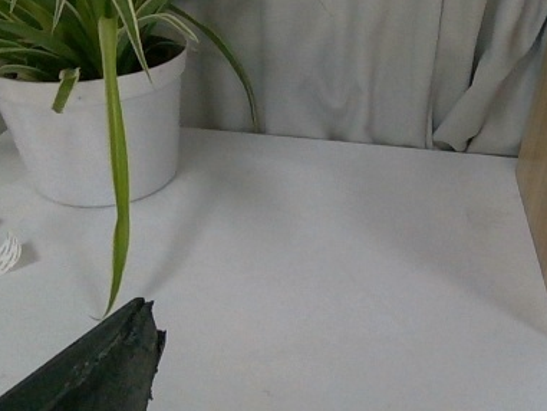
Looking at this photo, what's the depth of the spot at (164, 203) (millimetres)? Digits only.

563

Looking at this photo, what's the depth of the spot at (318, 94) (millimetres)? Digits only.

651

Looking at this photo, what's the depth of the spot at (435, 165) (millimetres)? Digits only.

630

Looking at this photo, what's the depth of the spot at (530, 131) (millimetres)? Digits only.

568

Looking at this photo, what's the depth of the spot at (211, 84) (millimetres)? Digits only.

680

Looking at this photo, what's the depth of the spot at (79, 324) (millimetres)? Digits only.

430

